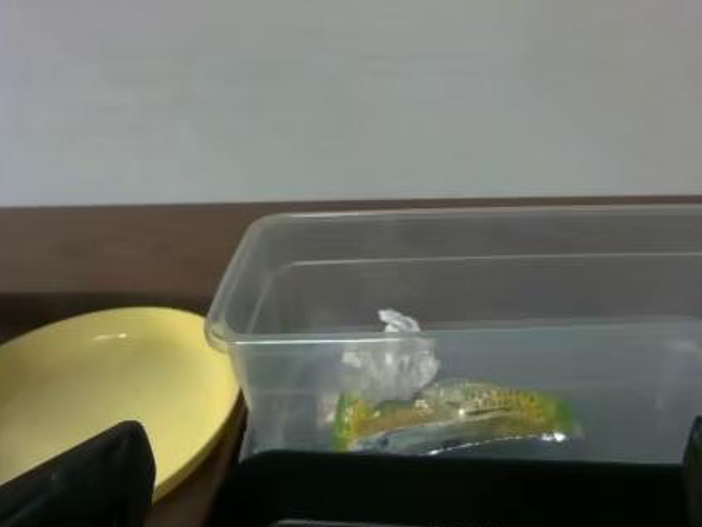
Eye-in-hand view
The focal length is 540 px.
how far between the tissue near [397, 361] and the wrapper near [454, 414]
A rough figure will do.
Roughly 5 cm.
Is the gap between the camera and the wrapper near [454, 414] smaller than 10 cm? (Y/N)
N
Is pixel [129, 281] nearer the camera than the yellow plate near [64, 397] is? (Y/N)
N
